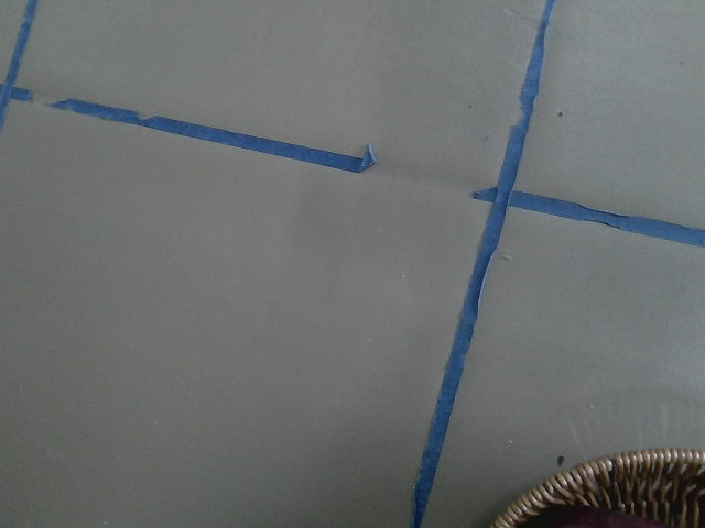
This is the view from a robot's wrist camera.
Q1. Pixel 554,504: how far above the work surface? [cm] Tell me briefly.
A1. It's 3.7 centimetres up.

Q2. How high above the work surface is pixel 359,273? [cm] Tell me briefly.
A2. It's 0.0 centimetres up.

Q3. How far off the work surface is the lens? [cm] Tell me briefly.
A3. It's 32.7 centimetres up.

